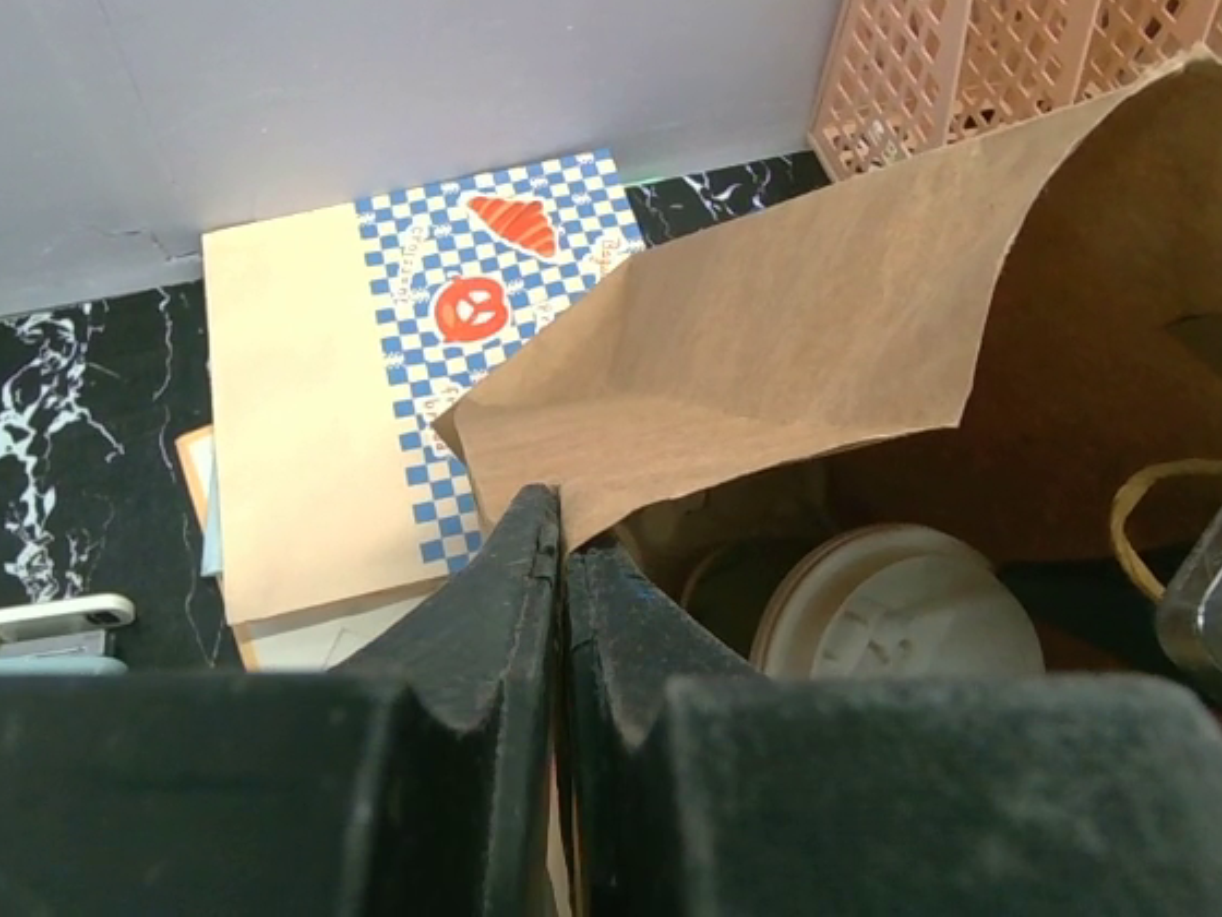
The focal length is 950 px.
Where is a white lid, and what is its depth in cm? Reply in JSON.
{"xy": [895, 605], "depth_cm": 26.3}
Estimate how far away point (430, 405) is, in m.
0.549
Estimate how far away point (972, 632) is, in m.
0.265
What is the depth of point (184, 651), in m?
0.494
